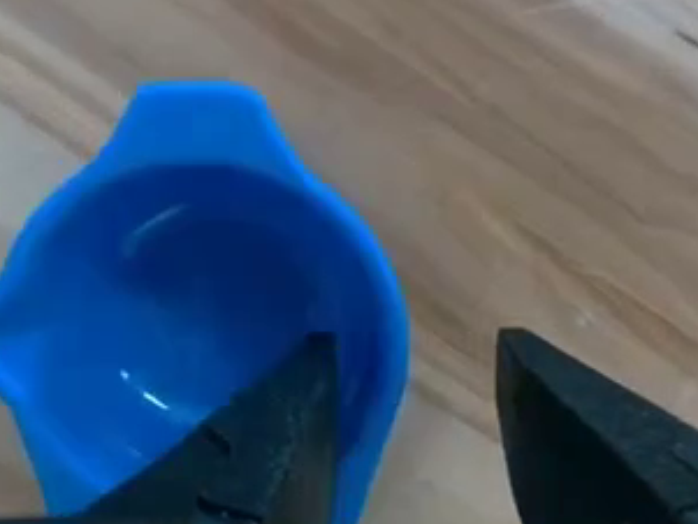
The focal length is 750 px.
So is the spot at <133, 195> further from the camera than 7 inches, would you say? Answer yes or no. -> No.
how far away is the spot at <669, 214> from the camera in this shot
Answer in inches. Tell me briefly. -> It's 4.7 inches away.
How far is the spot at <476, 89> from where the picture was taken? Answer in inches. Tell me briefly. -> The depth is 4.5 inches.
Which would the camera see as farther away: the spot at <226, 107> or the spot at <223, 274>? Tell me briefly. -> The spot at <223, 274> is the farther one.
Give me the range from the camera to the spot at <214, 63>. Answer in inches. Tell me briefly. -> Maybe 4.5 inches.
